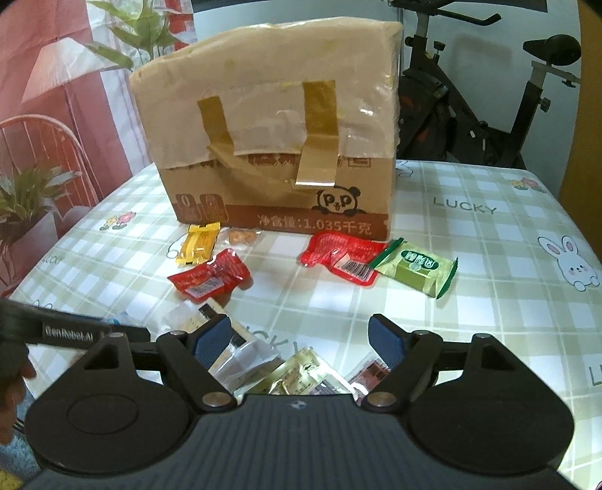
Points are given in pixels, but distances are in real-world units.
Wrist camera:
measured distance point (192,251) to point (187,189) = 3.2 inches
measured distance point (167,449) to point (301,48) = 9.5 inches
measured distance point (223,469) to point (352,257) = 9.6 inches
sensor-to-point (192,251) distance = 12.0 inches
